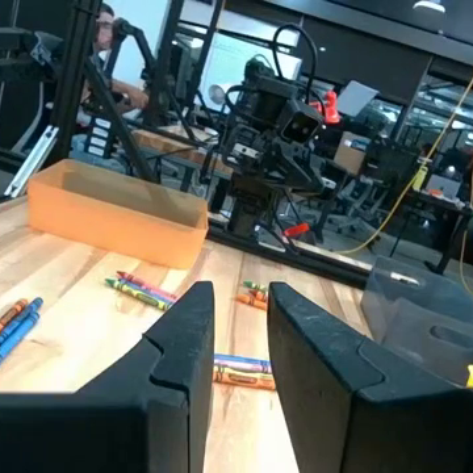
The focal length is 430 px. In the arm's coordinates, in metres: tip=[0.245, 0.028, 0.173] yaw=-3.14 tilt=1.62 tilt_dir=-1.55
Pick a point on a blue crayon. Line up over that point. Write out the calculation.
Blue crayon: at (29, 322)
Spot straight below the gripper: below the image
Gap right in the image: about -0.127 m
Gap up in the image: about 0.242 m
Image right, in the arm's axes = (cos(yaw), sin(yaw)) = (cos(-3.14), sin(-3.14)) = (-1.000, -0.002)
Image up, in the arm's axes = (-sin(yaw), cos(yaw)) = (0.002, -1.000)
Move = gap right * image right + gap up * image up = -0.127 * (-1.000, -0.002) + 0.242 * (0.002, -1.000) = (0.127, -0.242) m
Target = tip + move = (0.245, 0.028) + (0.127, -0.242) = (0.372, -0.214) m
Distance to move = sqrt(0.127^2 + (-0.242)^2) = 0.273 m
Lined up already (within 0.02 m)? 0.273 >= 0.02, so no
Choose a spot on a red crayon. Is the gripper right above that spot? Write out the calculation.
Red crayon: at (125, 276)
Spot straight below the gripper: below the image
Gap right in the image: about -0.066 m
Gap up in the image: about 0.386 m
Image right, in the arm's axes = (cos(yaw), sin(yaw)) = (cos(-3.14), sin(-3.14)) = (-1.000, -0.002)
Image up, in the arm's axes = (-sin(yaw), cos(yaw)) = (0.002, -1.000)
Move = gap right * image right + gap up * image up = -0.066 * (-1.000, -0.002) + 0.386 * (0.002, -1.000) = (0.067, -0.386) m
Target = tip + move = (0.245, 0.028) + (0.067, -0.386) = (0.312, -0.358) m
Distance to move = sqrt(0.067^2 + (-0.386)^2) = 0.392 m
Lined up (within 0.02 m)? 0.392 >= 0.02, so no
